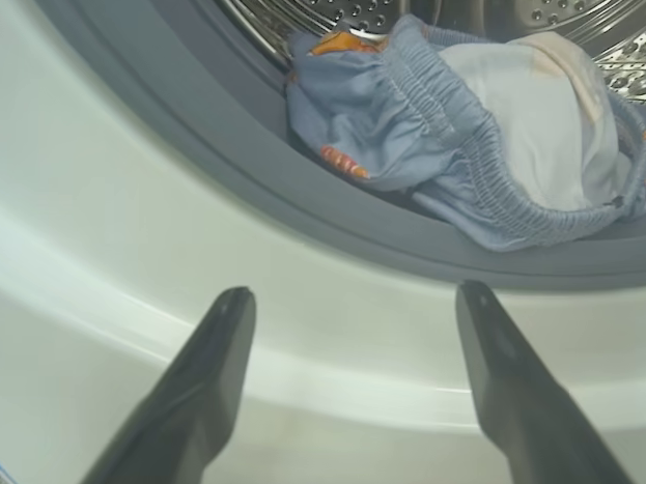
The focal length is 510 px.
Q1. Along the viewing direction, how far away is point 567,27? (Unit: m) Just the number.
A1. 0.440

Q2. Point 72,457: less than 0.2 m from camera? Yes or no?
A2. No.

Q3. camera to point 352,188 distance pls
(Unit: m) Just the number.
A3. 0.163

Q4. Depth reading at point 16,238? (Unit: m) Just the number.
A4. 0.173

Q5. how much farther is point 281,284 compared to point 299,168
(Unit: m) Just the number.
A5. 0.035

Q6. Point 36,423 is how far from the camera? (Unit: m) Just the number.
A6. 0.249

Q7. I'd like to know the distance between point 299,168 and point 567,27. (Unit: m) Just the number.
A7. 0.405

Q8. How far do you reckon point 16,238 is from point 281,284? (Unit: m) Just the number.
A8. 0.088

